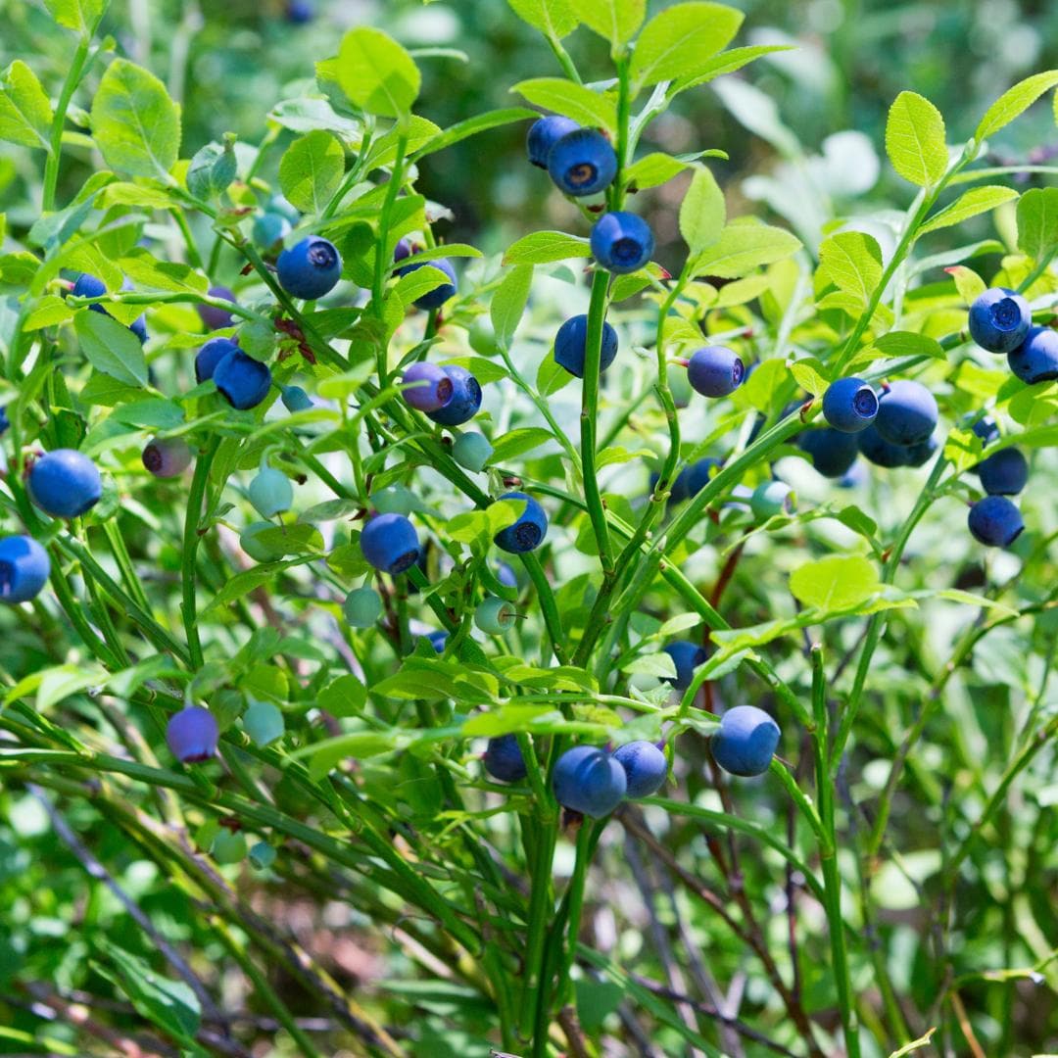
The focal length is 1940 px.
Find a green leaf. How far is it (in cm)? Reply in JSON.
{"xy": [135, 121], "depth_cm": 22.3}
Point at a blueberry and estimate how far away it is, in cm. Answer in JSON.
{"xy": [745, 741], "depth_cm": 23.6}
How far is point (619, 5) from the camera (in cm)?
21.1
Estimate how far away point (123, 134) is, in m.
0.223
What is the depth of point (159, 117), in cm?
22.3
